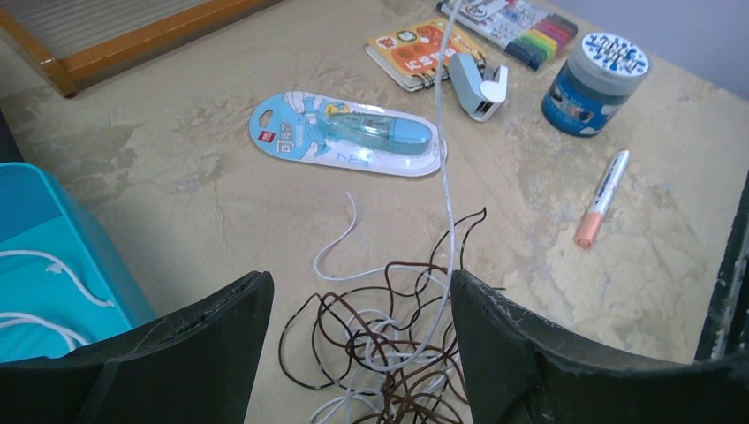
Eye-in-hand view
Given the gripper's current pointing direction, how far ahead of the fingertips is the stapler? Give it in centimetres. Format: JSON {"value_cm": 22.8}
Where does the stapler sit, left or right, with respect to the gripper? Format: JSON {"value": "right"}
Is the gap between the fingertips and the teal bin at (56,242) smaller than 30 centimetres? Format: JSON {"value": true}
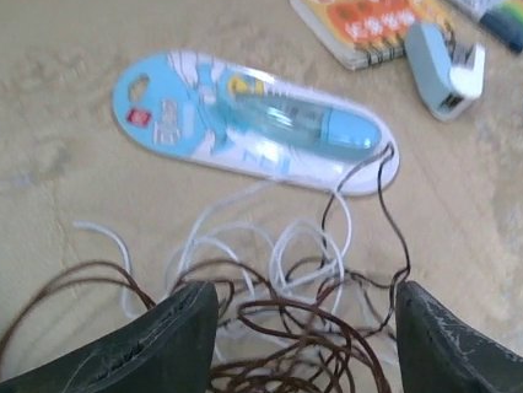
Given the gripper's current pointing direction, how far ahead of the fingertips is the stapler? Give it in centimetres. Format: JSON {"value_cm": 21.5}
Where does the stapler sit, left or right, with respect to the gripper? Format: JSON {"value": "right"}
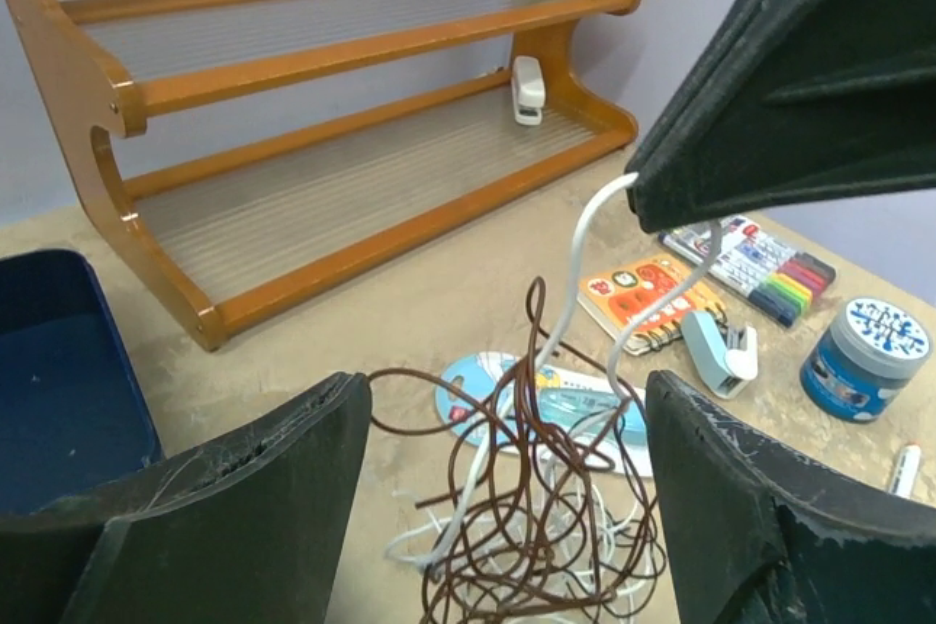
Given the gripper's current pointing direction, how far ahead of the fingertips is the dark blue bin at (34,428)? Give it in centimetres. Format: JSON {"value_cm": 9.0}
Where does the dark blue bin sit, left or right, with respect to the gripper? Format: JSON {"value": "left"}
